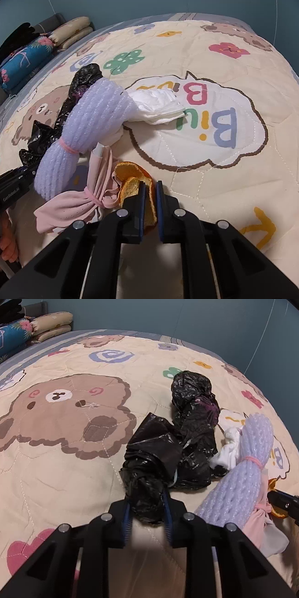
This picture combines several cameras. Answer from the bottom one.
Which object has the greater depth, the crumpled black plastic bag seen at (153, 460) or the point at (112, 408)?
Looks like the point at (112, 408).
Which object has the greater depth, the point at (248, 506) or the bear-print quilt seen at (43, 464)?
Looks like the bear-print quilt seen at (43, 464).
Which object has the greater depth, the point at (238, 531) or the point at (34, 463)?
Looks like the point at (34, 463).
Which object has the greater depth, the point at (216, 393) or the point at (100, 534)?
Looks like the point at (216, 393).
Work out how far the point at (133, 457) is from the camera's viewpoint.
The camera is 105 mm from the point at (133, 457).
What's the distance between the bear-print quilt seen at (43, 464) and the point at (216, 393)?
That's roughly 322 mm.
dist the point at (133, 457) to the crumpled black plastic bag seen at (153, 460)?
Roughly 16 mm in a straight line.
